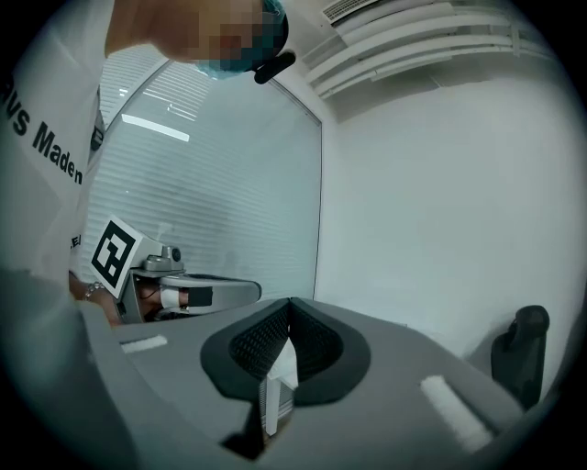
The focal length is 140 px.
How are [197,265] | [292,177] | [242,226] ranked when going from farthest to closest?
1. [292,177]
2. [242,226]
3. [197,265]

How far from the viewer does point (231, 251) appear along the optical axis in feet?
1.866

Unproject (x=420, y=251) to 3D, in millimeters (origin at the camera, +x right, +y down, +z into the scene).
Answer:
(859, 129, 742)

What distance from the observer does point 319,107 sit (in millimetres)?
1136

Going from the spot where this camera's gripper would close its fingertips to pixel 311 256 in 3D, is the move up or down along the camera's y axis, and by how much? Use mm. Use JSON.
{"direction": "down", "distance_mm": 114}

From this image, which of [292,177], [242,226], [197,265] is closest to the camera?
[197,265]

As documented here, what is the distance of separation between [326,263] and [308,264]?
17.7 cm

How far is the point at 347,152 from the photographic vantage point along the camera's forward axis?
1.278 meters

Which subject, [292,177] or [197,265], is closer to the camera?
[197,265]

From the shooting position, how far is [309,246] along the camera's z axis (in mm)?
948

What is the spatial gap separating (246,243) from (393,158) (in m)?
1.313

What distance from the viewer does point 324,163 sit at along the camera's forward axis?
3.609 feet

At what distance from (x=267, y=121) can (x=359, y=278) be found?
1.276 meters

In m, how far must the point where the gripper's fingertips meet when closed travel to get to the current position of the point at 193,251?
0.512

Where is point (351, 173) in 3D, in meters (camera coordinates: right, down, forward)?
(0.556, -0.576, 1.213)

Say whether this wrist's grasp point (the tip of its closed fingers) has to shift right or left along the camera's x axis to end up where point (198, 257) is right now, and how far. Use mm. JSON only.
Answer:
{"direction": "left", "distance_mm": 360}

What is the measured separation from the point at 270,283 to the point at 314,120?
1.382 metres

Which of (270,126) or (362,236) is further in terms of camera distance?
(362,236)

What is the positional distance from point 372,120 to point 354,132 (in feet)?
0.782

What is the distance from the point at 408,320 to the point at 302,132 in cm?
156.9

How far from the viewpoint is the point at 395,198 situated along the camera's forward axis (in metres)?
0.911

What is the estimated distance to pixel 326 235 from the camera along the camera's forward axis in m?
1.050

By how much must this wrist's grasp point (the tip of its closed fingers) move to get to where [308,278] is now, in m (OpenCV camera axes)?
(0.110, 0.265, 0.828)

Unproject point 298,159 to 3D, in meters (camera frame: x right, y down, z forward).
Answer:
(0.032, -0.511, 0.894)

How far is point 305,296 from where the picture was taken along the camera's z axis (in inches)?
35.78

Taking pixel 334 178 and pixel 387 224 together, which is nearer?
pixel 387 224

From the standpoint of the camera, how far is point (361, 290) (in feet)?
3.168
